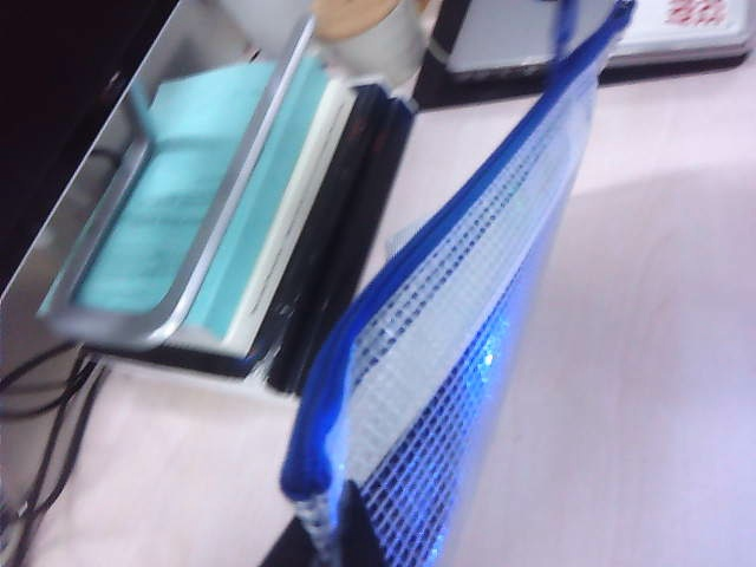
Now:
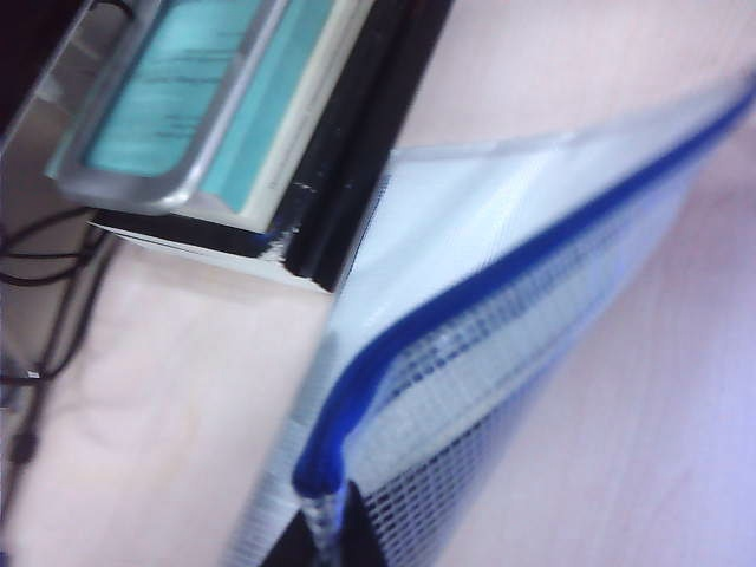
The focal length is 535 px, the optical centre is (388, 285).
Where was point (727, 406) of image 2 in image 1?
[690, 498]
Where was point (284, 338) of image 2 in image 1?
[270, 456]
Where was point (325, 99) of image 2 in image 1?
[299, 228]
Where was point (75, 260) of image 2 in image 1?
[64, 392]
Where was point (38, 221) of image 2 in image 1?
[30, 357]
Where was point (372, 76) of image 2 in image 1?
[340, 204]
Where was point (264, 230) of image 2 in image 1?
[246, 355]
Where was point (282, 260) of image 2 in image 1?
[266, 378]
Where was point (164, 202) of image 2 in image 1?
[152, 337]
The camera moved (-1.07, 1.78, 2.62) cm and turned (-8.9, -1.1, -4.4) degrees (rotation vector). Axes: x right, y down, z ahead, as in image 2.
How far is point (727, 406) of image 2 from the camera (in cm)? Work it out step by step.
In image 1: (690, 498)
Lens distortion: small
Corrected for the turn = (690, 498) rotated by (8.9, 1.1, 4.4) degrees = (674, 430)
Disparity in x = 674 - 727 = -53 px
Pixels from centre = 674 - 388 = 286 px
Depth = (focal length * move right - pixels from centre * move ahead) / disparity = (535 * (-1.07) - 286 * 2.62) / (-53) = (-572.45 - 749.32) / (-53) = -1321.77 / (-53) = 24.9 cm
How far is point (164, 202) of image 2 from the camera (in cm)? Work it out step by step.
In image 1: (152, 337)
Lens distortion: small
Corrected for the turn = (152, 337) rotated by (8.9, 1.1, 4.4) degrees = (164, 236)
Disparity in y = 236 - 202 = 34 px
Pixels from centre = 236 - 285 = -49 px
Depth = (focal length * move down - pixels from centre * move ahead) / disparity = (535 * 1.78 - (-49) * 2.62) / 34 = (952.3 - (-128.38)) / 34 = 1080.68 / 34 = 31.8 cm
